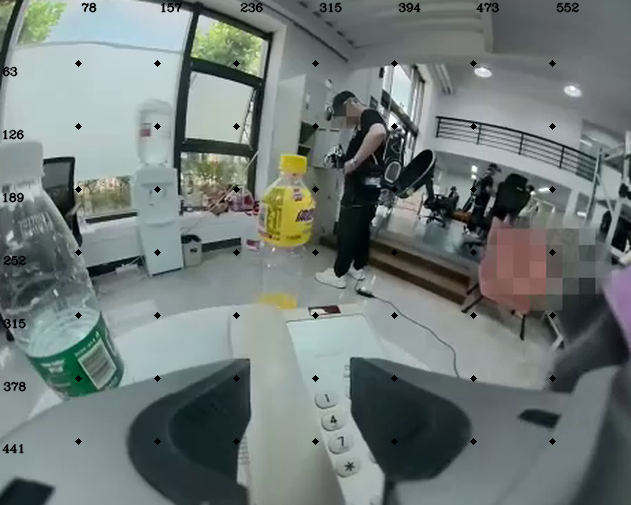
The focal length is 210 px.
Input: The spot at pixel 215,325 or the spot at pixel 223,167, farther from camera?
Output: the spot at pixel 223,167
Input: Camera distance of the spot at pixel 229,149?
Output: 208 cm
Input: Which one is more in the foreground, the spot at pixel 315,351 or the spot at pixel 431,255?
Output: the spot at pixel 315,351
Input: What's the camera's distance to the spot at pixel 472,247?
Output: 293 cm
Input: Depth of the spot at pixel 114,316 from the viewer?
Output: 93 cm
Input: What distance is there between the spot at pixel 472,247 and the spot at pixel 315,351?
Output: 375 cm
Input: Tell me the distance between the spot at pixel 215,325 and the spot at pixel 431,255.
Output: 263 cm
